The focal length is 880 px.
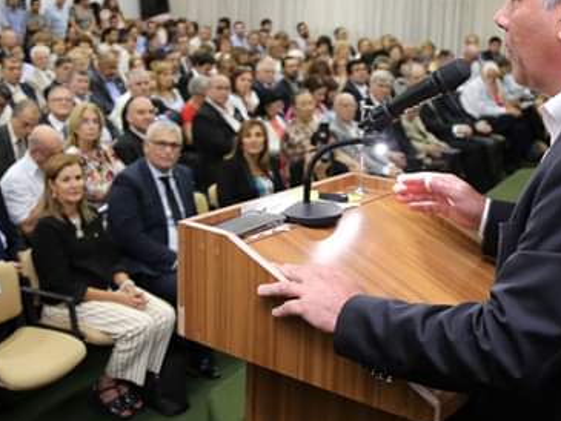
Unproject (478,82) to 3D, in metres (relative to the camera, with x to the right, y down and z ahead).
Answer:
(2.28, -1.48, 10.08)

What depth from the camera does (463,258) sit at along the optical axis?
1.71 m

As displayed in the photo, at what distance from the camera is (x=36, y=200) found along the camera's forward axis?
4883 mm

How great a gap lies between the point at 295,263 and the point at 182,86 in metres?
8.62

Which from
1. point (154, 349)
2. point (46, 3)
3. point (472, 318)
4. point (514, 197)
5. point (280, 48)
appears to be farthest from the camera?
point (46, 3)

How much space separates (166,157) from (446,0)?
12372 millimetres

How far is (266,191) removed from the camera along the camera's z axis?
558cm

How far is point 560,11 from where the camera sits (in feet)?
3.84

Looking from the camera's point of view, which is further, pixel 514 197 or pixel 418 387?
pixel 514 197

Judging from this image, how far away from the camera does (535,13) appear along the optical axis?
3.91 ft

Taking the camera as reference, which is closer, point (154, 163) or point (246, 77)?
point (154, 163)

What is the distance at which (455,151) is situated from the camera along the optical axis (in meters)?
8.52

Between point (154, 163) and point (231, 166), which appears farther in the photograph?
point (231, 166)

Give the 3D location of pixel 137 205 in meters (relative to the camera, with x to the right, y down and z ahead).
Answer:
(-0.73, -0.03, 4.46)

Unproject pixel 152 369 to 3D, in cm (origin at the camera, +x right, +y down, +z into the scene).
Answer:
(-59, 73, 407)

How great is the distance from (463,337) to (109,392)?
3.08 metres

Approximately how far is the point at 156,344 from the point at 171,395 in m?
0.25

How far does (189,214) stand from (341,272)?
3249mm

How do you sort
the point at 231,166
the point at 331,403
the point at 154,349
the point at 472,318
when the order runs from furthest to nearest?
the point at 231,166, the point at 154,349, the point at 331,403, the point at 472,318

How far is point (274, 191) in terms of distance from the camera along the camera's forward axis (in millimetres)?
6019

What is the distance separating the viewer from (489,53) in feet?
41.5

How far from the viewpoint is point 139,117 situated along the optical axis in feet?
19.3

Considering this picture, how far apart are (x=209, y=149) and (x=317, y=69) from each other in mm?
2778
